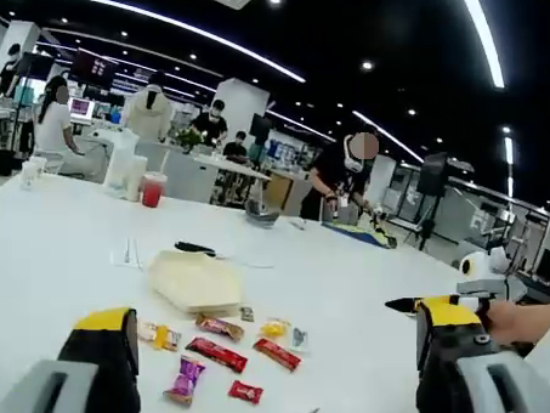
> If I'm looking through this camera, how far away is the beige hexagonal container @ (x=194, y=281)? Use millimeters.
~535 mm.
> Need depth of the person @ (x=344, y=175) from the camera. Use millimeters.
~1768 mm.
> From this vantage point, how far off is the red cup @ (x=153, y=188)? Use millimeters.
~872 mm.
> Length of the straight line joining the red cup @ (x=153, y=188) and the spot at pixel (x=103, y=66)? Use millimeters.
~2372 mm.
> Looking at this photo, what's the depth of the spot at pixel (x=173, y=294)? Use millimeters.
~434 mm.
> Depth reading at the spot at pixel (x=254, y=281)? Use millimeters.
~644 mm.
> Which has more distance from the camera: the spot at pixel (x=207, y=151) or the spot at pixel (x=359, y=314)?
The spot at pixel (x=207, y=151).
